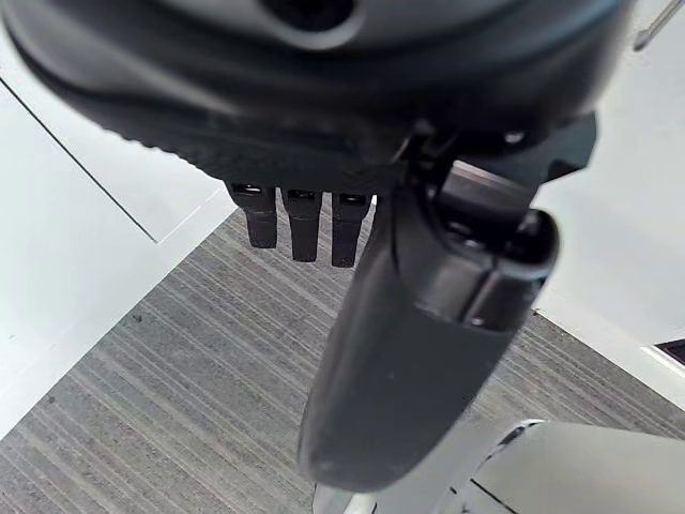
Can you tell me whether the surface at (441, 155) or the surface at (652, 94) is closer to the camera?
The surface at (441, 155)
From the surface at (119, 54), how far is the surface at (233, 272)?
Approx. 709 millimetres
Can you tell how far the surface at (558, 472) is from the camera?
Approx. 104 millimetres
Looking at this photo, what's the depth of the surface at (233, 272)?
Approx. 708 millimetres
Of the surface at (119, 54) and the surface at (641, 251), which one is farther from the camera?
The surface at (641, 251)
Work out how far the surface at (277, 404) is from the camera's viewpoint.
Approx. 615 millimetres
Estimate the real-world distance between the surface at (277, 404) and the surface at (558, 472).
Approx. 586 millimetres
